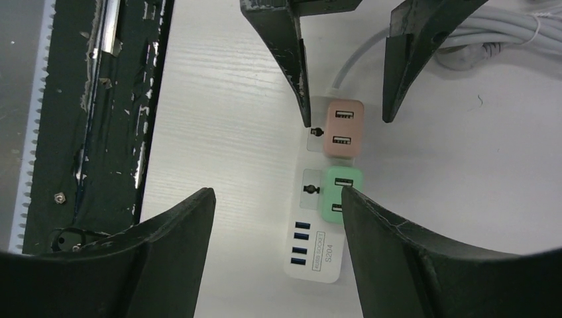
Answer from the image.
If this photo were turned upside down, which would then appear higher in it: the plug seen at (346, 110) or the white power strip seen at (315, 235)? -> the white power strip
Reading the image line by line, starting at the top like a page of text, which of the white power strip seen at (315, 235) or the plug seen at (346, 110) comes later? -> the white power strip
